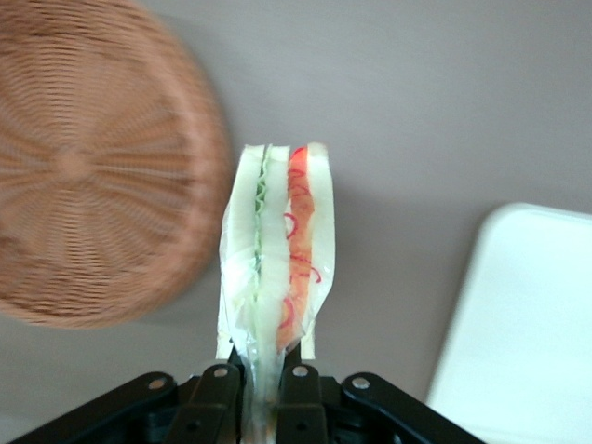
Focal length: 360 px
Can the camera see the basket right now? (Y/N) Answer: Y
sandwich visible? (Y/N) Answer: Y
